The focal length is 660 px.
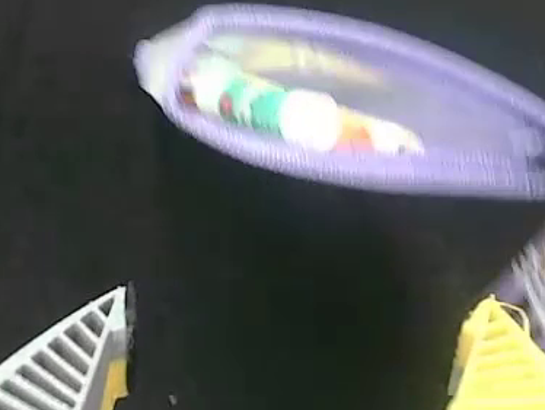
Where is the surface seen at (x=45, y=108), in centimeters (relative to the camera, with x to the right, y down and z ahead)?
(-13.9, -5.9, 39.6)

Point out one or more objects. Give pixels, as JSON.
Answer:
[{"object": "open purple pouch", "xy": [366, 158]}]

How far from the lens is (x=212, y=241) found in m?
0.383

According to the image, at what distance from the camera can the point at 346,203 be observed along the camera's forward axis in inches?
16.02

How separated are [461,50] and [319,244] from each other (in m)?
0.183

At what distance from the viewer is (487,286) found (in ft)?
1.319

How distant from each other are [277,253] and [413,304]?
3.28 inches

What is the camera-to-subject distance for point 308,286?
382 mm

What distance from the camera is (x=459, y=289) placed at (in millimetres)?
398

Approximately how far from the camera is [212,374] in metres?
0.352

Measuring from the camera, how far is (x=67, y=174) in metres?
0.382

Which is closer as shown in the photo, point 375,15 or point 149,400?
point 149,400

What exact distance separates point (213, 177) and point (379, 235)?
0.348 ft

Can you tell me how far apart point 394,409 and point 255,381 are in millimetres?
76

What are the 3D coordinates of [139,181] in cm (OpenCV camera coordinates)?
(-8.0, -1.4, 38.9)

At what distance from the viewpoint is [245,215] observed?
1.288 ft

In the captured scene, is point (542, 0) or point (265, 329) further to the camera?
point (542, 0)
